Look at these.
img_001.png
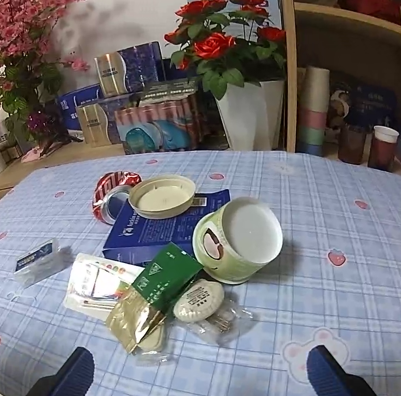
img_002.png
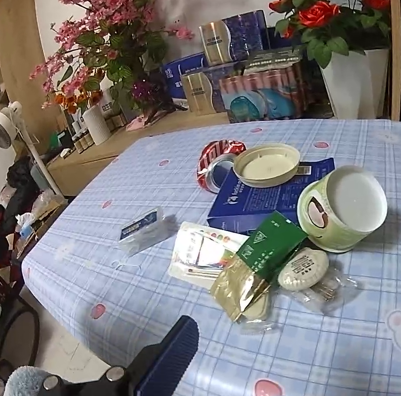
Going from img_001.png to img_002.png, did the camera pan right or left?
left
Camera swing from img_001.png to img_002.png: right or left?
left
